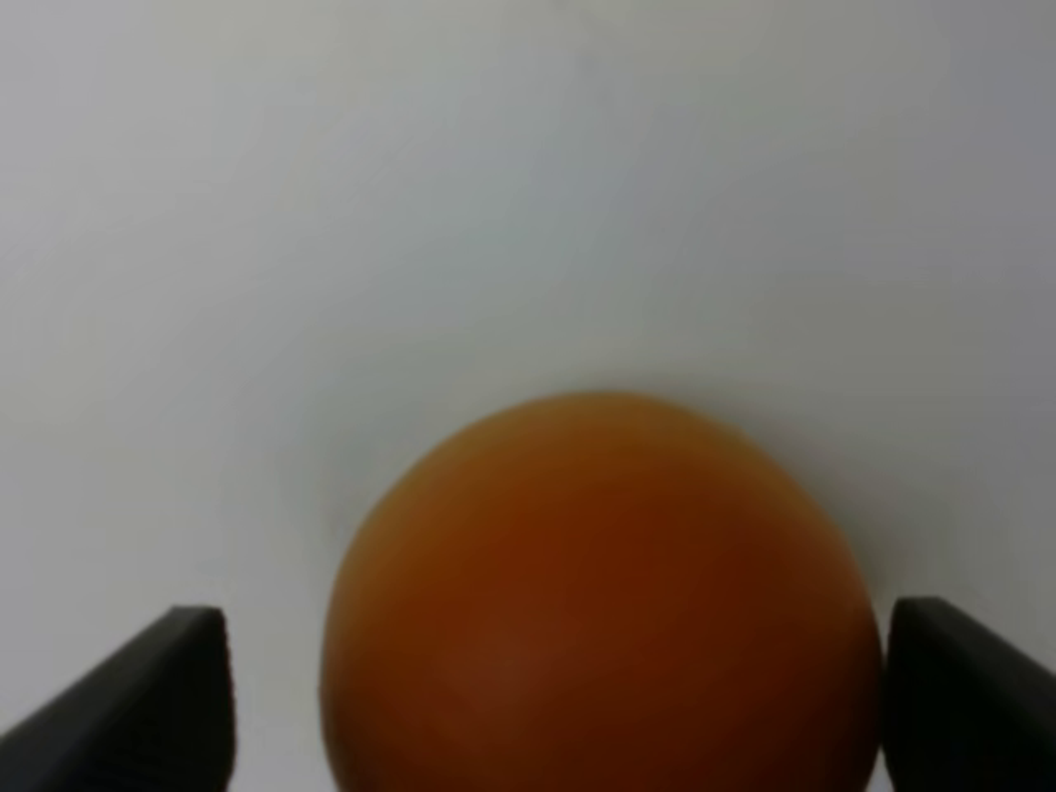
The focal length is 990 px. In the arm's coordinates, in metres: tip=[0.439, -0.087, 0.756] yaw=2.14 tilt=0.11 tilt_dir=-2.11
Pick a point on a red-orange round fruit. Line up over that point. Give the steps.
Red-orange round fruit: pixel (601, 596)
Where the gripper would land: (563, 658)
Offset right in the image ≈ 0.004 m
Offset up in the image ≈ 0.015 m
Image right, in the arm's axes = (cos(yaw), sin(yaw)) = (cos(2.14), sin(2.14)) = (-0.539, 0.842)
Image up, in the arm's axes = (-sin(yaw), cos(yaw)) = (-0.842, -0.539)
Move = offset right × image right + offset up × image up = 0.004 × (-0.539, 0.842) + 0.015 × (-0.842, -0.539) = (-0.015, -0.005) m
New position = tip + move = (0.439, -0.087) + (-0.015, -0.005) = (0.424, -0.092) m
Length of the move = √((-0.015)² + (-0.005)²) = 0.016 m
Lined up before moving (within 0.02 m)? 0.016 < 0.02, so yes
